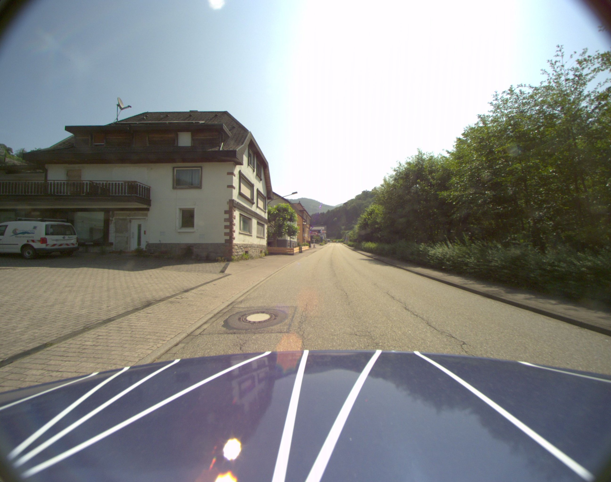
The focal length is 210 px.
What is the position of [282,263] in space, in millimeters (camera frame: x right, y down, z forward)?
(-1840, 1553, 16462)

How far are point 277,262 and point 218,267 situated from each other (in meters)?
5.77

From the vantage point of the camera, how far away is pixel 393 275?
11367mm

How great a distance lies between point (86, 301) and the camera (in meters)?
5.37

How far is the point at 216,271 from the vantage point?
412 inches

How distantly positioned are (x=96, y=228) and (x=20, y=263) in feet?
14.6

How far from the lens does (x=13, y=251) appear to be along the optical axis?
1025 centimetres

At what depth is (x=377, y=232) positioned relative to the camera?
37.2 meters

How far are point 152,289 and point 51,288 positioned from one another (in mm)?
2464

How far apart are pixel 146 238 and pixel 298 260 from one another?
1143cm

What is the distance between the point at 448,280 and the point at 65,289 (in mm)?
13504

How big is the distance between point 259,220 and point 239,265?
25.3ft

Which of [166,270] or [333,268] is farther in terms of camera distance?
[333,268]

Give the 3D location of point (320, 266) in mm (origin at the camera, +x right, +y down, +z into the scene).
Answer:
(1018, 1669, 15777)

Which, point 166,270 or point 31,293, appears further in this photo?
point 166,270

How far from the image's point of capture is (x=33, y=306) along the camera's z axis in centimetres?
472

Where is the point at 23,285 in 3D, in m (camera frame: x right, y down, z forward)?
(-8.11, 1.21, 6.14)

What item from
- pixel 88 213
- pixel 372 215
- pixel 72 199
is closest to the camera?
pixel 72 199

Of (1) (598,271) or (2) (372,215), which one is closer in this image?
(1) (598,271)

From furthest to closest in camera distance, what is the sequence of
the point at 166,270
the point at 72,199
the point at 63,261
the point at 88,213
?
the point at 88,213 > the point at 72,199 > the point at 63,261 > the point at 166,270

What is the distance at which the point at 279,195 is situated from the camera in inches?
1286

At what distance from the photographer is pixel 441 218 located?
1404cm

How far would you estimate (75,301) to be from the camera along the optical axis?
5264 mm
